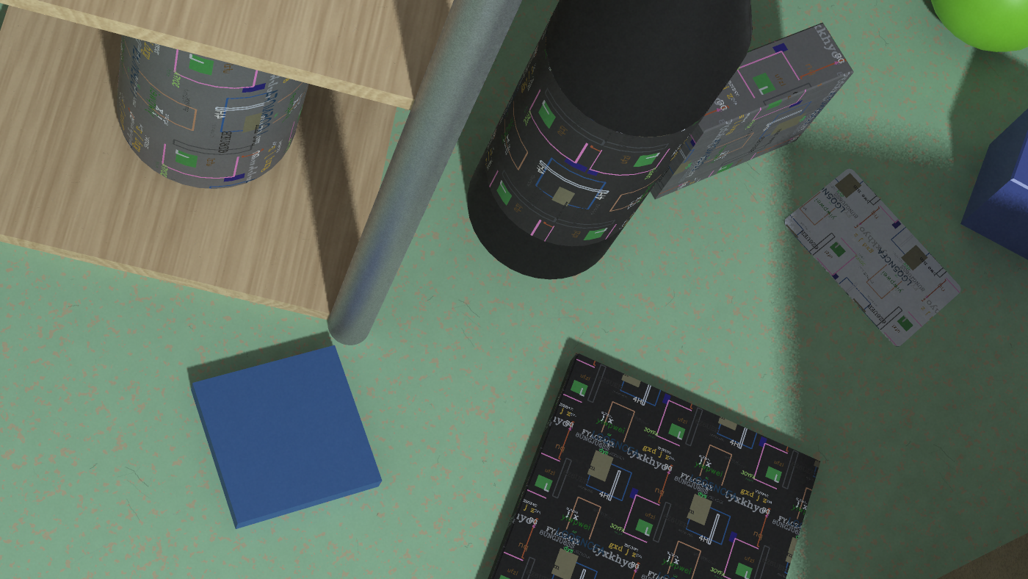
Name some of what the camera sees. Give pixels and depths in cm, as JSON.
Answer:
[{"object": "box", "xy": [761, 106], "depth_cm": 81.6}]

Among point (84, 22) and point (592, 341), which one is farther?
point (592, 341)

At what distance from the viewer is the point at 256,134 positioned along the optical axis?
0.76 meters

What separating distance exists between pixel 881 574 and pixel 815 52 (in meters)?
0.25

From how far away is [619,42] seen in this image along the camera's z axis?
66.1cm

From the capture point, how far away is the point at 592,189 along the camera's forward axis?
2.454 feet

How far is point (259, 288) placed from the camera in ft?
2.60

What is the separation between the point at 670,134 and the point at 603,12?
7.0cm

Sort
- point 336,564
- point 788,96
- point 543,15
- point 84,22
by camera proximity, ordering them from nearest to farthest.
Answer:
point 84,22 < point 336,564 < point 788,96 < point 543,15

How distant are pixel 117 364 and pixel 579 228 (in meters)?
0.21

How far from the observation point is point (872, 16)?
948mm

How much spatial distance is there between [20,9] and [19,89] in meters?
0.04

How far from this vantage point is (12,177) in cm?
78.3

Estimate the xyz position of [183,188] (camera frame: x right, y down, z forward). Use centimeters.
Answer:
(-15.3, -4.7, 80.1)

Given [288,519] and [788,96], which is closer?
[288,519]

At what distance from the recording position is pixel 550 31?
70.5cm

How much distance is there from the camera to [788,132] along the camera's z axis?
881mm

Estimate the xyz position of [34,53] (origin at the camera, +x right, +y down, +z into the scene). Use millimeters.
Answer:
(-224, -110, 809)
